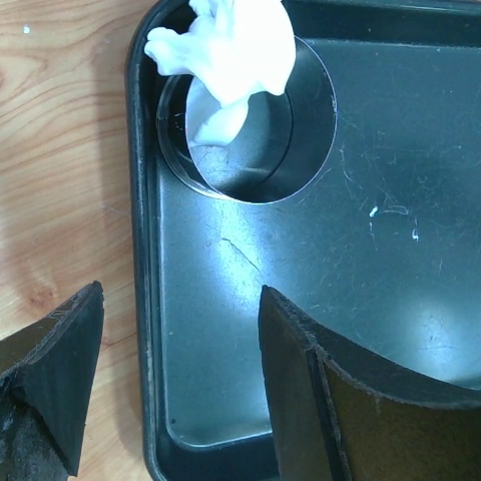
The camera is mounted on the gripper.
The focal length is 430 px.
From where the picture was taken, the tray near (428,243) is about 25.1 cm away.
